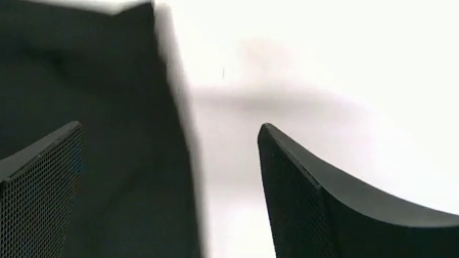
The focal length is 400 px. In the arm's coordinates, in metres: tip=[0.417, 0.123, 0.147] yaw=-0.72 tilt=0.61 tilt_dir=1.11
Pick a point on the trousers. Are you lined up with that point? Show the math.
Trousers: pixel (12, 141)
Where the gripper would land, going straight down: (212, 52)
Error right in the image: about -0.147 m
Error up in the image: about -0.070 m
Image right, in the arm's axes = (cos(yaw), sin(yaw)) = (cos(-0.72), sin(-0.72)) = (0.752, -0.659)
Image up, in the arm's axes = (-sin(yaw), cos(yaw)) = (0.659, 0.752)
Move = error right * image right + error up * image up = -0.147 * (0.752, -0.659) + (-0.070) * (0.659, 0.752) = (-0.157, 0.044) m
New position = tip + move = (0.417, 0.123) + (-0.157, 0.044) = (0.260, 0.167) m
Distance to move = sqrt((-0.157)^2 + 0.044^2) = 0.163 m
Lined up (within 0.02 m)? 0.163 >= 0.02, so no
